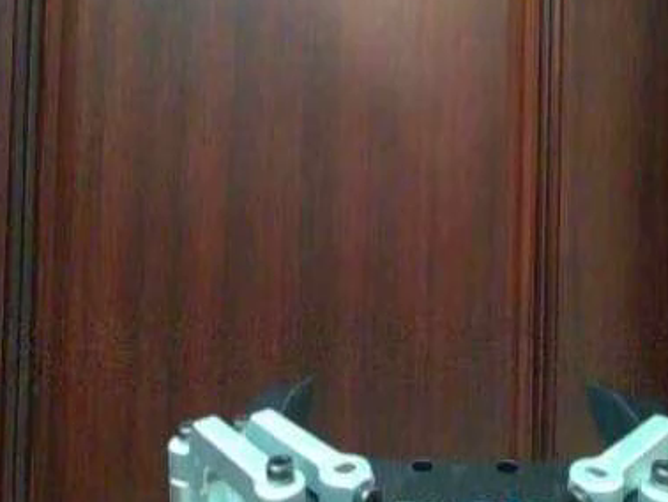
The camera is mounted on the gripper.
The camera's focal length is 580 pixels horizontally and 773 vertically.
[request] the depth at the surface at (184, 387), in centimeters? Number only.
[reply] 50.5
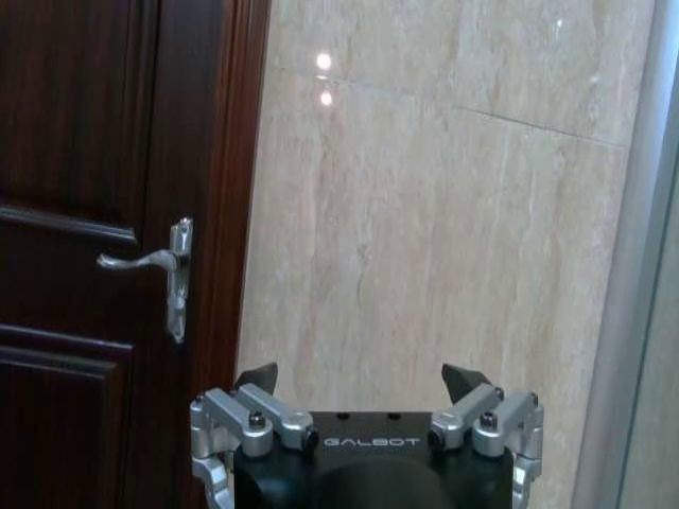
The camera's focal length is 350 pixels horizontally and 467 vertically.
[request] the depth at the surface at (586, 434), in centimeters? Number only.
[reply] 50.2
